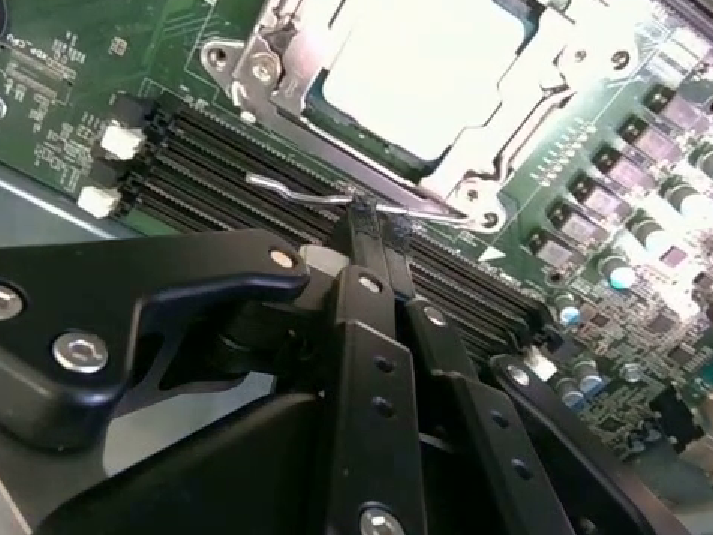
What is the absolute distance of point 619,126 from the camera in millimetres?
174

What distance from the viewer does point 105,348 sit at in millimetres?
72

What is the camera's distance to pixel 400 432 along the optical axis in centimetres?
7.9

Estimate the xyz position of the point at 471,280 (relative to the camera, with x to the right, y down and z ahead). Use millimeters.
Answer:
(37, 5, 198)

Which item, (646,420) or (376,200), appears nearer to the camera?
(376,200)

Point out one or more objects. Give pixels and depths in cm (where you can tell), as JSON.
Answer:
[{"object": "thin wire locking lever", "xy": [291, 192]}, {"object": "cpu cover", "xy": [291, 41], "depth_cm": 15.6}, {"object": "green board", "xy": [54, 77], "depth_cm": 16.5}]

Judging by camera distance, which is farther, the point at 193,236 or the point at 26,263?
the point at 193,236

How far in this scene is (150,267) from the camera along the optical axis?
0.299 ft

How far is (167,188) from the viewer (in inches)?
7.01

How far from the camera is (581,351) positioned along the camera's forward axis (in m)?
0.215

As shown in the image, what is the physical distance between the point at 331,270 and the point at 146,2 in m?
0.092

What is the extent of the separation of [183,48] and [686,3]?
132 mm

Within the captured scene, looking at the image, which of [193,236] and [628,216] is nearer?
[193,236]

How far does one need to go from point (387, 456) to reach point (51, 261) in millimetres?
53

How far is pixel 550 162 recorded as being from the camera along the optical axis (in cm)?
17.9

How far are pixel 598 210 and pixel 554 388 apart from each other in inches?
2.91

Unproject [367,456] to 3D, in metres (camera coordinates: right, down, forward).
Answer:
(0.001, 0.023, 0.072)

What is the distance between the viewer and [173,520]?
0.059 meters
